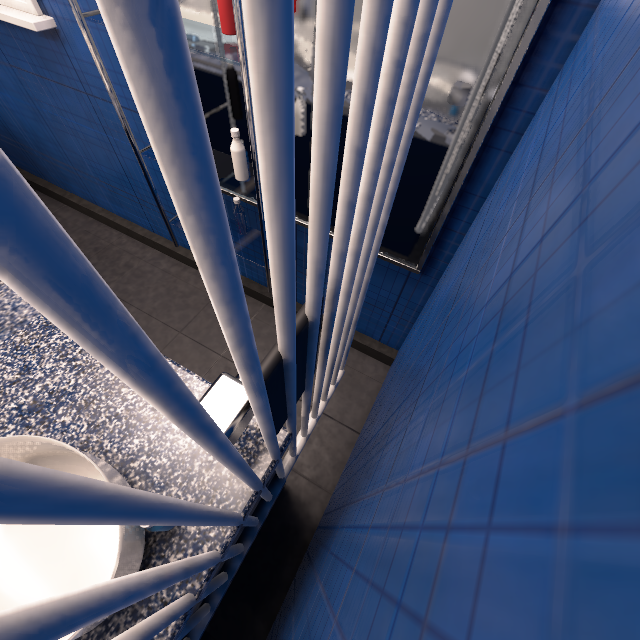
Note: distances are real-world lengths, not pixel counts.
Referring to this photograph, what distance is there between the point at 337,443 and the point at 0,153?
5.104 feet

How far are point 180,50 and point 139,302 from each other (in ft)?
6.78

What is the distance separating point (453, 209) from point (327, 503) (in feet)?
4.17

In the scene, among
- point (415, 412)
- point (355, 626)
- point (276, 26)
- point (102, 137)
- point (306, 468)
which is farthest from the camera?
point (102, 137)

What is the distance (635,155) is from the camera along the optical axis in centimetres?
16.8

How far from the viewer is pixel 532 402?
15.1 cm

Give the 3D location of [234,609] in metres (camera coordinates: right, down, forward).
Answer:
(-0.316, 1.070, 1.133)

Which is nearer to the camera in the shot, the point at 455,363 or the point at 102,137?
the point at 455,363

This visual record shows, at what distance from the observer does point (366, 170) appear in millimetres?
359

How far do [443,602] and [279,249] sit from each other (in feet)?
0.73

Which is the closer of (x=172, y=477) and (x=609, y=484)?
(x=609, y=484)

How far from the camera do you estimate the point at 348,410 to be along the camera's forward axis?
5.170 ft

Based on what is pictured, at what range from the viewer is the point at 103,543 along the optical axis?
0.53 m

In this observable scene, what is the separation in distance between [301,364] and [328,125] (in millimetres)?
347

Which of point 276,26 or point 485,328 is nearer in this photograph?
point 276,26

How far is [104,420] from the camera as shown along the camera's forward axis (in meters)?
0.66

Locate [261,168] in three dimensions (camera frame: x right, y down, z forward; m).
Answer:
(-0.035, -0.090, 0.183)

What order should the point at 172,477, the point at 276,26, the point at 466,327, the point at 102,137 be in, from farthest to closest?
the point at 102,137
the point at 172,477
the point at 466,327
the point at 276,26

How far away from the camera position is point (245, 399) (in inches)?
20.12

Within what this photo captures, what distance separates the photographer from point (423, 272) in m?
1.21

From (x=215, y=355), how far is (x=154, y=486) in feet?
3.75

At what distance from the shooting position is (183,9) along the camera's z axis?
2.961 ft

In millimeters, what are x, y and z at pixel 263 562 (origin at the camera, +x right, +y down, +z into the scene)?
(-224, 961, 1214)
